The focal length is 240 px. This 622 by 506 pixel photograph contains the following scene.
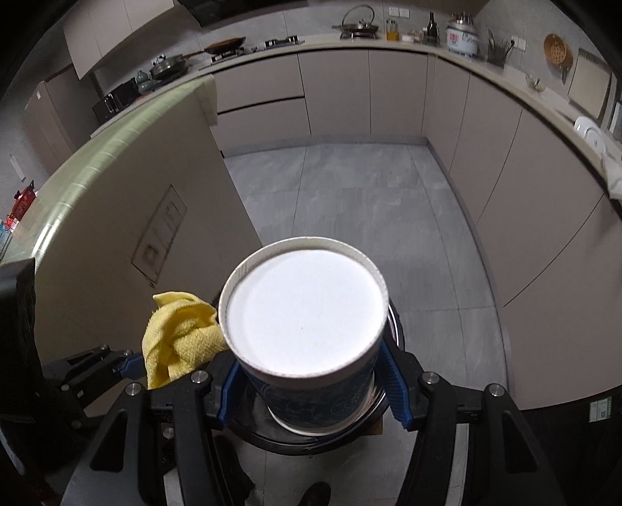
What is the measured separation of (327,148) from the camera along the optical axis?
5.214 ft

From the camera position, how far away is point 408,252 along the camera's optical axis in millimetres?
1049

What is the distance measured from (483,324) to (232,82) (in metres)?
1.95

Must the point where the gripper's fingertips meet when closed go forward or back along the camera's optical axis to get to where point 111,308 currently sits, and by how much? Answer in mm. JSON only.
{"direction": "forward", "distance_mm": 126}

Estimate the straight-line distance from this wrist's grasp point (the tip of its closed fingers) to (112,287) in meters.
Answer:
0.33

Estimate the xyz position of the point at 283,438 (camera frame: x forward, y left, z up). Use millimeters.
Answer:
(197, 30, -174)

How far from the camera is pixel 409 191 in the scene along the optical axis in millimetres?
1259

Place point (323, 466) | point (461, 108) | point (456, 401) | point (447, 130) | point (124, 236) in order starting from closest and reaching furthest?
point (456, 401)
point (124, 236)
point (323, 466)
point (461, 108)
point (447, 130)

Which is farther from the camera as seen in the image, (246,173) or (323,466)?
(246,173)

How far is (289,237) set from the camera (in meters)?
1.19

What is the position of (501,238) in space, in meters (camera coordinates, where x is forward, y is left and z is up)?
(0.753, -0.775, 0.123)

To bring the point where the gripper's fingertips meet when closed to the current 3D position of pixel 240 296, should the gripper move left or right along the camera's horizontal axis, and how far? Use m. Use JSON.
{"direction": "left", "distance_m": 0.025}

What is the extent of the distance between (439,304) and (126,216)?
1.05 meters

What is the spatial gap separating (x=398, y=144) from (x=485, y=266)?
1.12 m

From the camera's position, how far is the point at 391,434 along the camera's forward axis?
0.67 metres

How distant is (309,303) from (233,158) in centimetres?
199.2

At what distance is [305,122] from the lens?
145.5 centimetres

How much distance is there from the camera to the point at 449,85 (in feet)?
2.77

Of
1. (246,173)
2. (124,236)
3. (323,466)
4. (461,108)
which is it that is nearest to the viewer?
(124,236)

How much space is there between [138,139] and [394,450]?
3.571 feet

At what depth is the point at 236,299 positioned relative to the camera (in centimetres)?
7.6

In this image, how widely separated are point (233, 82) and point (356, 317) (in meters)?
1.73

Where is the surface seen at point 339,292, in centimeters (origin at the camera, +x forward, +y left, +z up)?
(7.7, -0.9, -0.8)

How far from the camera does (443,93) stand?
0.95 meters

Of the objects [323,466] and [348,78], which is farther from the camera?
[348,78]

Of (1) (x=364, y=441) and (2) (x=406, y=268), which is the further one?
(2) (x=406, y=268)

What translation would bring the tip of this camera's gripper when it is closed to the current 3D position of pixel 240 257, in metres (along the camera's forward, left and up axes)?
(0.605, 0.230, 0.071)
